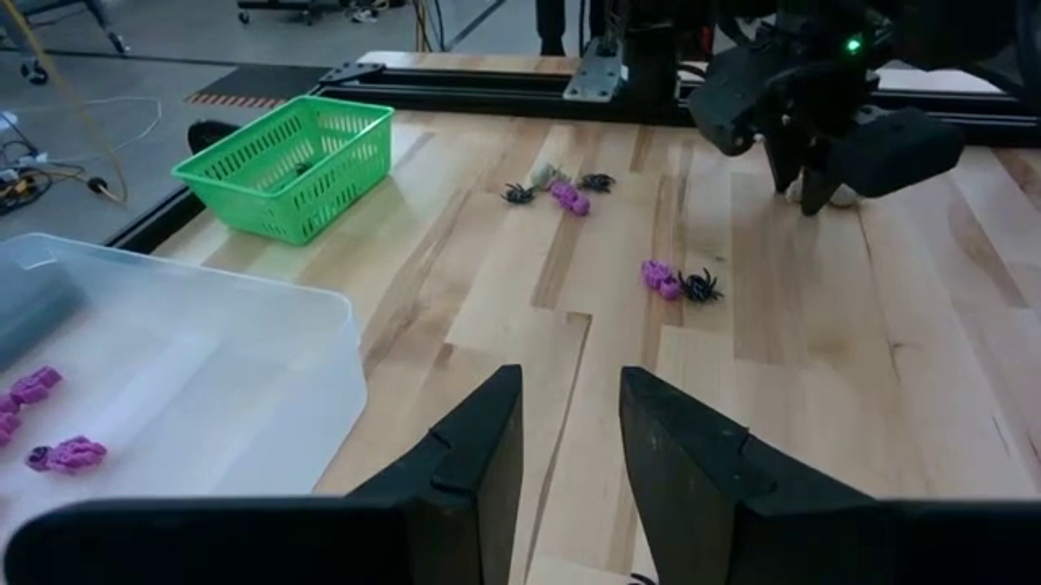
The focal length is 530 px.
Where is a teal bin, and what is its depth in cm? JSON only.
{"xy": [277, 163], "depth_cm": 48.2}
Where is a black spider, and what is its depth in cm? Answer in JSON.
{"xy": [700, 285], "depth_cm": 35.2}
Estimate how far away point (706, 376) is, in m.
0.301
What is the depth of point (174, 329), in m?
0.349
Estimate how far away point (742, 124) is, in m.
0.321
